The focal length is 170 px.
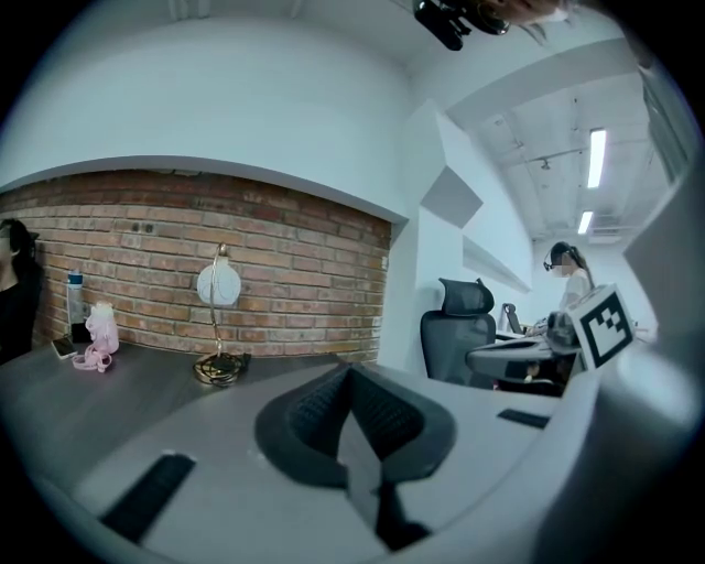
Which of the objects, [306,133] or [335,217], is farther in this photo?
[335,217]

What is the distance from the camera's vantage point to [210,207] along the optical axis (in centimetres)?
46.8

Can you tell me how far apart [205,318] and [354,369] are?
65.0 centimetres

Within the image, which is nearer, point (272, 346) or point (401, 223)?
point (272, 346)

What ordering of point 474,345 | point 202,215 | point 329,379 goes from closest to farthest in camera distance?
1. point 329,379
2. point 202,215
3. point 474,345

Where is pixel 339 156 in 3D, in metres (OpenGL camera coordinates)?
(-0.046, 0.489, -0.558)

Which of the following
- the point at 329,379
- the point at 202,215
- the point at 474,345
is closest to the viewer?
the point at 329,379

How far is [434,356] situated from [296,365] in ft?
1.688

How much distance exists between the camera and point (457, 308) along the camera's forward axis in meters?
0.622

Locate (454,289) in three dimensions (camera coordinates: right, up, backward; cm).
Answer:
(43.1, -3.1, -63.1)

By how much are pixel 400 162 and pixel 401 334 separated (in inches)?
33.18

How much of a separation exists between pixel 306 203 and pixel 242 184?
26.6 centimetres

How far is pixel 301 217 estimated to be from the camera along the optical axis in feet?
2.086

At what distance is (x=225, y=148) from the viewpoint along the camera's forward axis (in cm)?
36.6

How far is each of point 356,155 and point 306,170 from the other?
0.788 ft

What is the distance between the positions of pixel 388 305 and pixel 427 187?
1.928ft

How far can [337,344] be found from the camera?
2.383 ft

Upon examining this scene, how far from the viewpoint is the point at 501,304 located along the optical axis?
6.386 ft

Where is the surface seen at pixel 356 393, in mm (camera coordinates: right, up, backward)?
(3, -72, -94)

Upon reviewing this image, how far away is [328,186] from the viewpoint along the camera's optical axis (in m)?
0.545

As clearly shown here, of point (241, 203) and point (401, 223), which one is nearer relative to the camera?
point (241, 203)

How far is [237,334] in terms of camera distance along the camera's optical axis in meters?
0.528

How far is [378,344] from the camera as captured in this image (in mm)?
839
